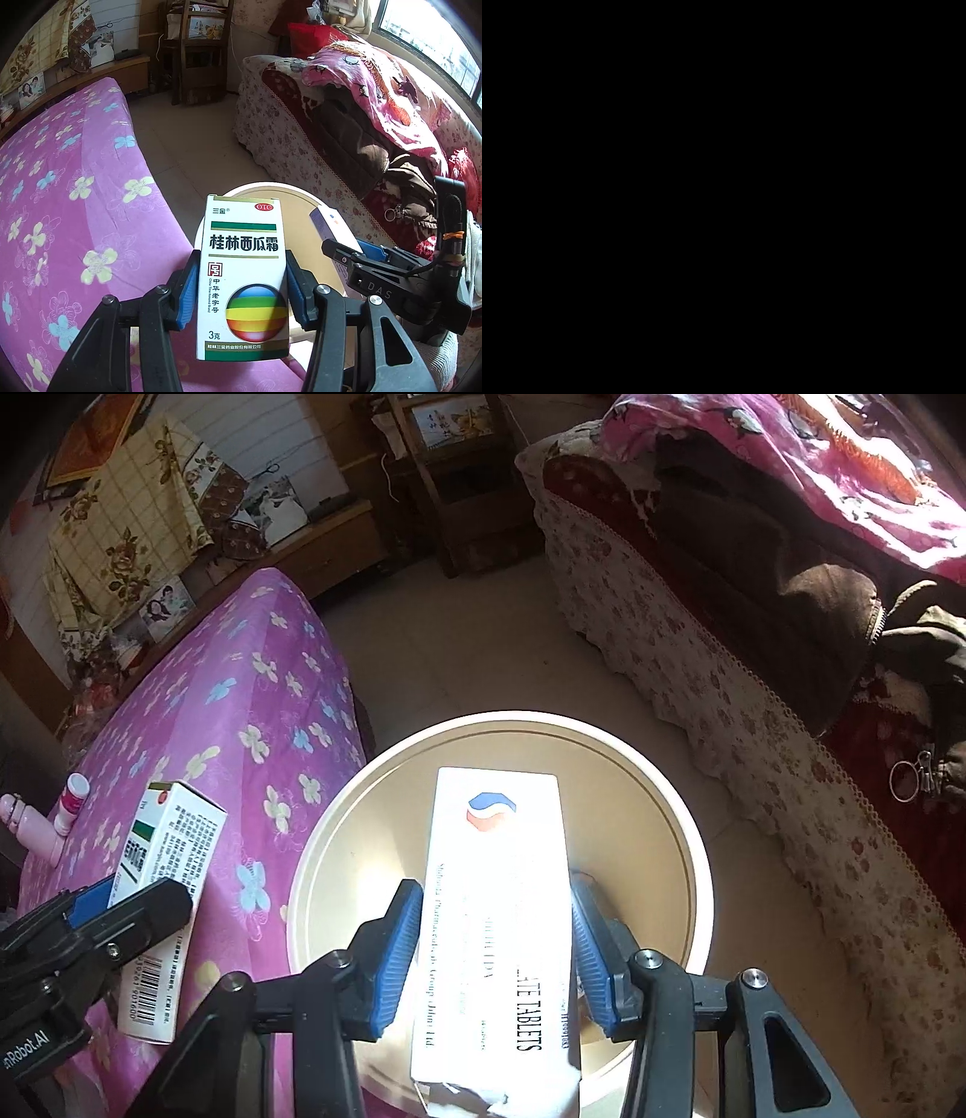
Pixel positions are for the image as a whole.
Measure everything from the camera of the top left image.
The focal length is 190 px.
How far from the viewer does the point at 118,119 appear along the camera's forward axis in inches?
9.81

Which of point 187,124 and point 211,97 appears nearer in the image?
point 187,124

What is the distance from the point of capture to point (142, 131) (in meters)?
0.922

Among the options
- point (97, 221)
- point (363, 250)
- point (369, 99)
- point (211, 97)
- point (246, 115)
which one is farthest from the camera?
point (211, 97)

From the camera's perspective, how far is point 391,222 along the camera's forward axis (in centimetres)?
37.3

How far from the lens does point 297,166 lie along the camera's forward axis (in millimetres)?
641

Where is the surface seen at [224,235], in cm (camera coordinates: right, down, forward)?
(-1.0, 1.7, 10.8)

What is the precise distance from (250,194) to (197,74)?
113.7cm

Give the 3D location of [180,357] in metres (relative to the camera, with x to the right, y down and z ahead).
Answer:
(-0.044, 0.110, 0.098)

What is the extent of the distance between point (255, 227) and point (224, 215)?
2.1 centimetres

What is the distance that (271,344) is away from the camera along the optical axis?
3.00 inches

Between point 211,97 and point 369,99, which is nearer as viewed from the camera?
point 369,99

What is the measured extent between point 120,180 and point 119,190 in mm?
14

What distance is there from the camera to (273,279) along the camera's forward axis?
0.314ft

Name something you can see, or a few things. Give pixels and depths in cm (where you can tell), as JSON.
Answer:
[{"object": "bright window", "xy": [428, 33]}, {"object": "striped ball", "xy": [257, 313], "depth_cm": 8.5}]

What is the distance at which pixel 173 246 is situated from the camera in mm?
150

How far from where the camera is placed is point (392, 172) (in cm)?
36.5

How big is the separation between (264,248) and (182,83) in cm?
127.1
